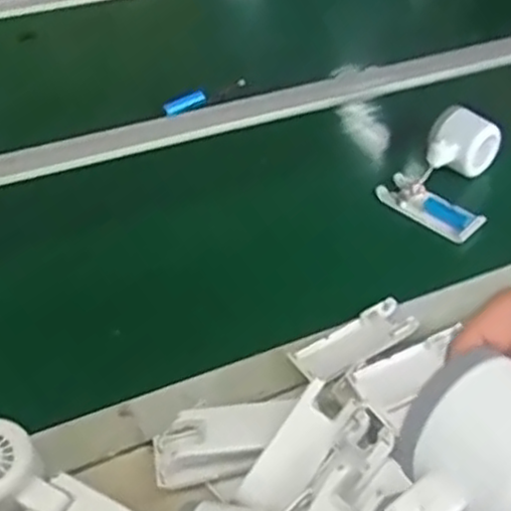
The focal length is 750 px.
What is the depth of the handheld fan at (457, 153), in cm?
74.3
